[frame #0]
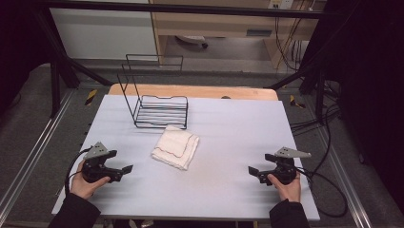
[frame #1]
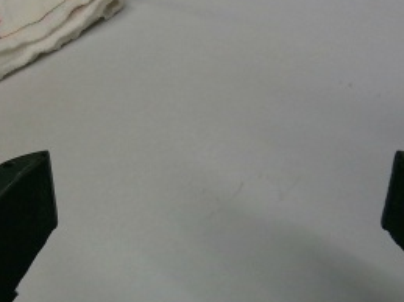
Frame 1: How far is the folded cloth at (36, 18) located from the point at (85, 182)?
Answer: Around 17.5 cm, point to point.
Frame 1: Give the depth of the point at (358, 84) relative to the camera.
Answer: Somewhere near 18.1 cm.
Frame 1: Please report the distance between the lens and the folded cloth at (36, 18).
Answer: It's roughly 27.1 cm from the lens.
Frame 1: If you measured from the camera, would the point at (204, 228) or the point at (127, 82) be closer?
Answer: Looks like the point at (204, 228).
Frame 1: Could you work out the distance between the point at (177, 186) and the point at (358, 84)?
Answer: I get 10.9 cm.
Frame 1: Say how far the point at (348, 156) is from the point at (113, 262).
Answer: ~11.6 cm
